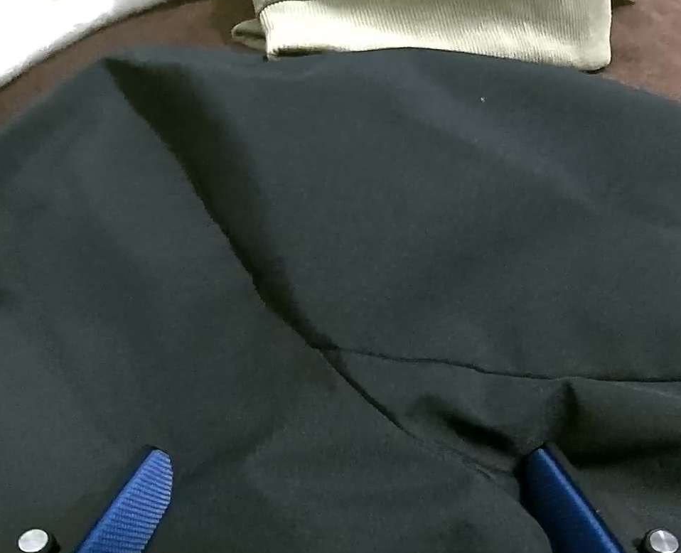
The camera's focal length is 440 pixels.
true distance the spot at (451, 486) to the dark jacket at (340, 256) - 3 inches
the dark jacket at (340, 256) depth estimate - 5 inches
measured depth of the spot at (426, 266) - 5 inches
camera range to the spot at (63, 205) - 6 inches
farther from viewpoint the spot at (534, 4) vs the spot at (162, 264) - the spot at (534, 4)
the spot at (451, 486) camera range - 4 inches
